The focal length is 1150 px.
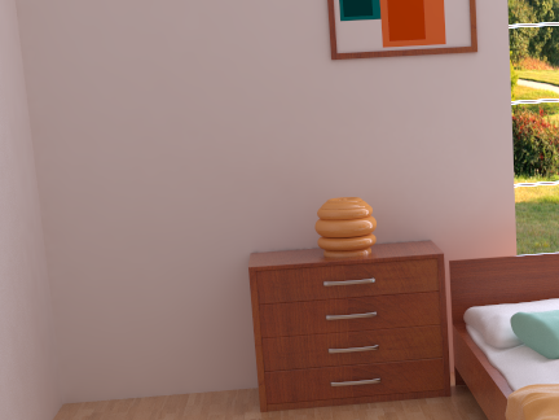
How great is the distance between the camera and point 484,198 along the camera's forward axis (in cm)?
514

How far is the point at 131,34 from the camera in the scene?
5.07m

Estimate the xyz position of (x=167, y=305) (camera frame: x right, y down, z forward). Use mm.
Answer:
(-495, 427, 5193)

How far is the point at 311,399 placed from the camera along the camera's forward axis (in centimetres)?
483

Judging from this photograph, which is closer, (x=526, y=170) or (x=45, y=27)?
(x=45, y=27)

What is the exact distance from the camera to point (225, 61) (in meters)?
5.08

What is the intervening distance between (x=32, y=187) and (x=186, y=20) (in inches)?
38.0

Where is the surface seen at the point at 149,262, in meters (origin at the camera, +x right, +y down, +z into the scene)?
(-0.57, 0.24, 5.17)

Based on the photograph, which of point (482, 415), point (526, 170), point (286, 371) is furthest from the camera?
point (526, 170)

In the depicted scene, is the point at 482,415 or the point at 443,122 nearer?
the point at 482,415

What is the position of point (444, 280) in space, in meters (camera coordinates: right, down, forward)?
(0.69, 0.29, 4.77)

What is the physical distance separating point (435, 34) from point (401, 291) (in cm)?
115

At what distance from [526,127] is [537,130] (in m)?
0.08

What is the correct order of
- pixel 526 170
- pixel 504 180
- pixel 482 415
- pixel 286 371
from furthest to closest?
pixel 526 170 → pixel 504 180 → pixel 286 371 → pixel 482 415

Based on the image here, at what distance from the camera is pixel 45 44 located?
508 centimetres

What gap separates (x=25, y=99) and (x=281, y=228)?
1205mm

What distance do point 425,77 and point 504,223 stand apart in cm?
75

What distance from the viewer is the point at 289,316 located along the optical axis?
4.79 m

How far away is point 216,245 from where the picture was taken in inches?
203

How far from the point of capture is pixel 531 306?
4.66 meters

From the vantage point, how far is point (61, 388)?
206 inches

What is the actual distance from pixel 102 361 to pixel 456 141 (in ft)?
6.10
